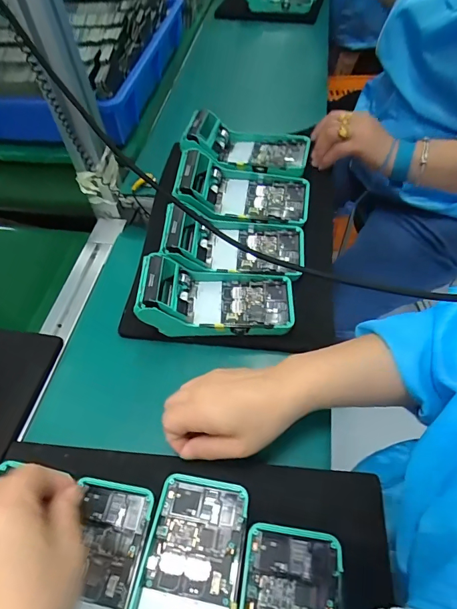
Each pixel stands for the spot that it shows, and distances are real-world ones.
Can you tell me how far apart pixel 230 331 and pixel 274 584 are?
8.94 inches

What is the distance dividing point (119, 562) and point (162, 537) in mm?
36

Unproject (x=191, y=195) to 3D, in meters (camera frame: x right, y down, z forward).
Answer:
(-0.045, -0.130, 0.459)

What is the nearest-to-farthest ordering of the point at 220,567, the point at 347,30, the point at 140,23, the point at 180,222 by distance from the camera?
the point at 220,567
the point at 180,222
the point at 140,23
the point at 347,30

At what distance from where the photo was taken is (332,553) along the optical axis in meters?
0.296

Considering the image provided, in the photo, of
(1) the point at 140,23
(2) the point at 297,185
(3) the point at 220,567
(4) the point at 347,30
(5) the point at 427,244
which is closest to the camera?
(3) the point at 220,567

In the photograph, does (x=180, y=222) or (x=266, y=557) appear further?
(x=180, y=222)

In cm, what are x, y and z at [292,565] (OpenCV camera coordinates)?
(4.9, 20.1, 29.5)

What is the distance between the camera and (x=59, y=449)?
0.364m

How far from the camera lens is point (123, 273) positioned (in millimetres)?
505

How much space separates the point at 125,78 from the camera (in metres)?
0.550

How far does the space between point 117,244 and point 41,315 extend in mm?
169

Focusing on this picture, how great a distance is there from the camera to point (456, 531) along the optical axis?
212 millimetres

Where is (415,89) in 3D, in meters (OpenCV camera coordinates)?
(0.264, -0.303, 0.537)

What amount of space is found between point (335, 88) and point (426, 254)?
0.635m

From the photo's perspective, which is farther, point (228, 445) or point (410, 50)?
point (410, 50)

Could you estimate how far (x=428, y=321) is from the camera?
0.338 m

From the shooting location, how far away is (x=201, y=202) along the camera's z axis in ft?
1.534

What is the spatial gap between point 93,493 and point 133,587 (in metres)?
0.079

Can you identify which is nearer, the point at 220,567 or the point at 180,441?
the point at 220,567

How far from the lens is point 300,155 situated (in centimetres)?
51.3

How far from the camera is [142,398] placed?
449 mm

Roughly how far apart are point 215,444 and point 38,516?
14.4 centimetres
